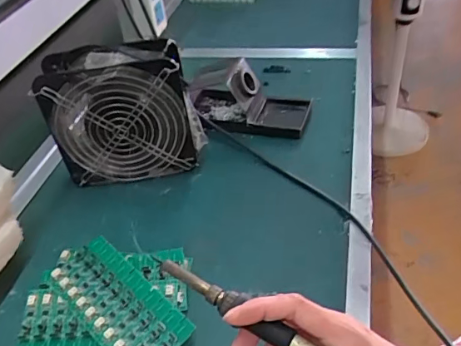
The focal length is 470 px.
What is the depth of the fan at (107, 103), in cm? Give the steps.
Edges: (29, 93), (180, 55)
Actual size ≈ 17.6 cm
Apparent size = √((180 − 29)² + (93 − 55)²) = 156 px
Depth = focal length × actual size ÷ apparent size = 470 × 17.6 ÷ 156 = 53.0 cm
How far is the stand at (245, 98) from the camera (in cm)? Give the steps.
Edges: (198, 70), (301, 135)
Actual size ≈ 15.9 cm
Apparent size = √((301 − 198)² + (135 − 70)²) = 122 px
Depth = focal length × actual size ÷ apparent size = 470 × 15.9 ÷ 122 = 61.3 cm
